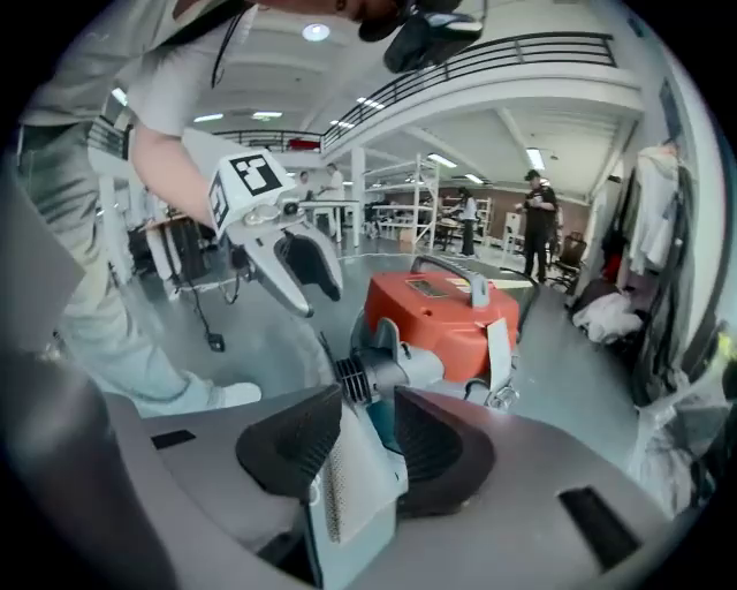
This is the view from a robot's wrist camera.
Depth reading at pixel 245,243? I need it in mm.
165
depth of pixel 232,232
I need it in mm.
159
dist pixel 245,243 to pixel 264,204? I need it in mm.
57
What is the depth value of pixel 222,219? I need it in mm.
154
Can you estimate how far pixel 477,346 is from pixel 222,219? I need it in mm.
327
what is distance of pixel 477,346 to the camera
I need it in mm.
177
From the camera, how far is pixel 332,256? I need it in mm.
231
